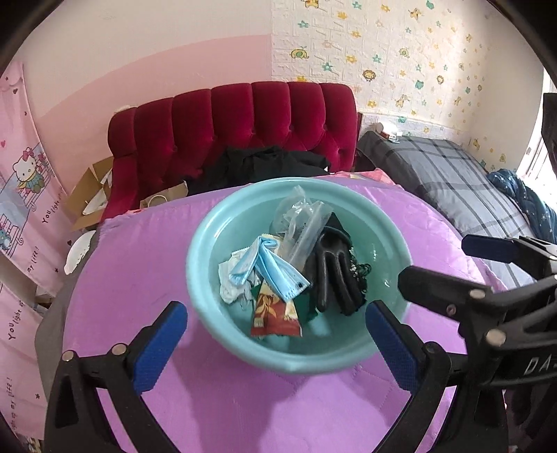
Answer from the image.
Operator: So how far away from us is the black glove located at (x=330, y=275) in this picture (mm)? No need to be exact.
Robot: It's about 256 millimetres away.
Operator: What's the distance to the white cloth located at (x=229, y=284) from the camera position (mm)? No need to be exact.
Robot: 254 millimetres, roughly.
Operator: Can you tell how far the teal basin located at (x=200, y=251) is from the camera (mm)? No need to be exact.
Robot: 240 millimetres or so.
